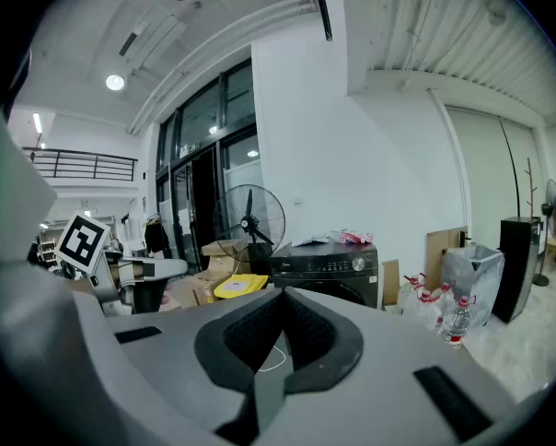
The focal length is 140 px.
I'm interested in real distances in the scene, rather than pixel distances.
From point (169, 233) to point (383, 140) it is 4.24 m.
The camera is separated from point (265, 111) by 1.50 m.
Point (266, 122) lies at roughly 1.51 m from the camera.
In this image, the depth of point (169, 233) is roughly 2.90 m.
